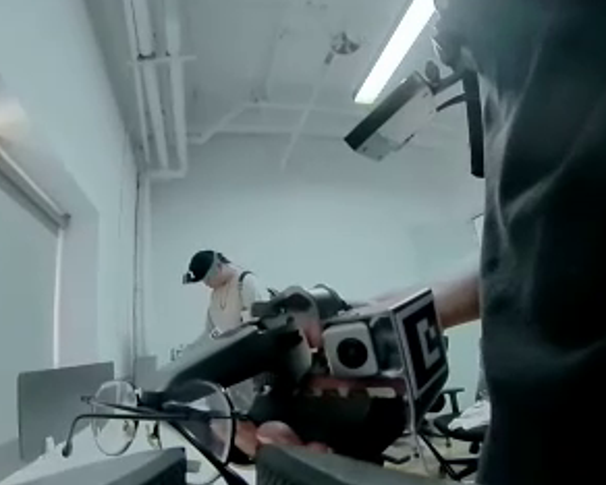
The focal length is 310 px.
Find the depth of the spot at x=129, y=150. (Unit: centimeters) around 202.2 cm
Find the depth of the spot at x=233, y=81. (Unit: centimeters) around 200.4 cm
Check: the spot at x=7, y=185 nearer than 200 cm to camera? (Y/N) Y
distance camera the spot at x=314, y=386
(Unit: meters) around 0.189 m
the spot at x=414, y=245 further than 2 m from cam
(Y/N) Y
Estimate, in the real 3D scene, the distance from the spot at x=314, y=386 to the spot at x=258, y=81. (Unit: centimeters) around 223.6 cm
